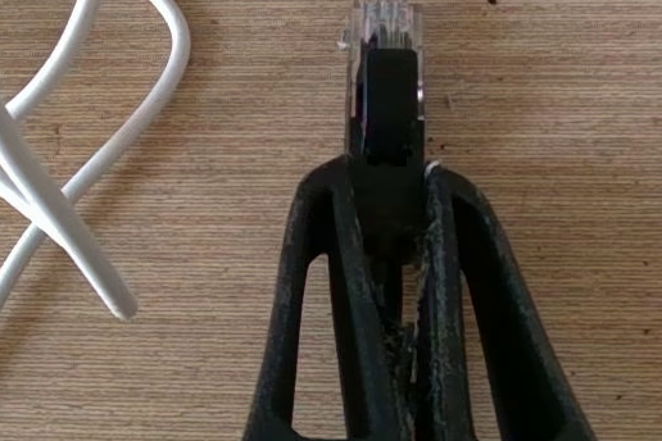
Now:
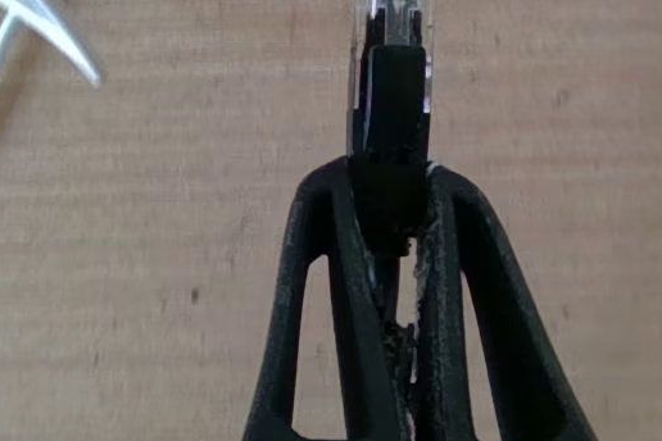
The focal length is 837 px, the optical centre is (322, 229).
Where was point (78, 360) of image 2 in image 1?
out of view
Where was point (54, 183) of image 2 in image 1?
out of view
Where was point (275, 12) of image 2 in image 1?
hidden
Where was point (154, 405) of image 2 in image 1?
out of view
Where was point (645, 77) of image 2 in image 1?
out of view
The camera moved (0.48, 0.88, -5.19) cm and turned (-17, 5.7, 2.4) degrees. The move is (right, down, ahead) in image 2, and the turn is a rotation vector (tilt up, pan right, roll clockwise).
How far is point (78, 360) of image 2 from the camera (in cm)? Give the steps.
Match in image 1: out of view, so can't triangulate
Depth by eye ≈ 18.7 cm
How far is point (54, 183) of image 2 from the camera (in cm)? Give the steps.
Match in image 1: out of view, so can't triangulate
Depth by eye ≈ 18.6 cm
